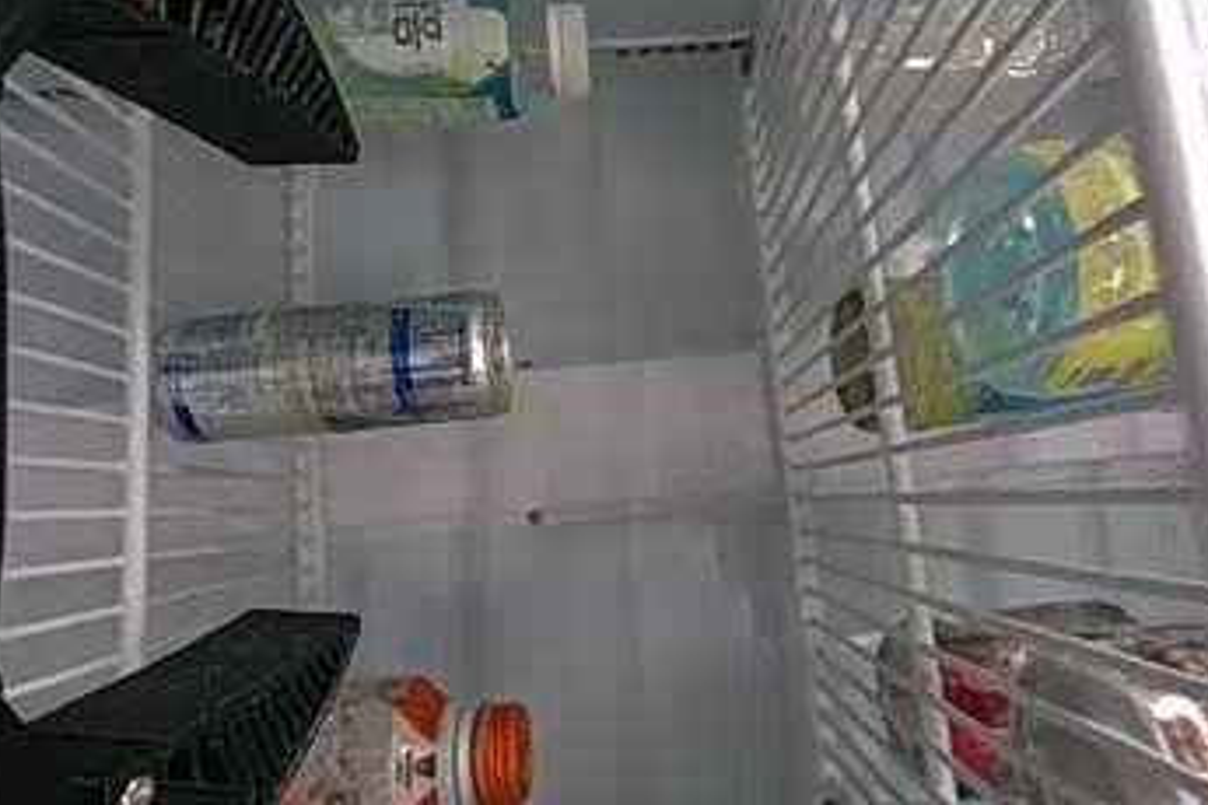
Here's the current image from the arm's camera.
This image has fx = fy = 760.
> Any idea how wide the can at pixel (292,372) is?
48 millimetres
> Can u tell how long the can at pixel (292,372) is
134 millimetres
> depth from camera for the can at pixel (292,372)
290 millimetres
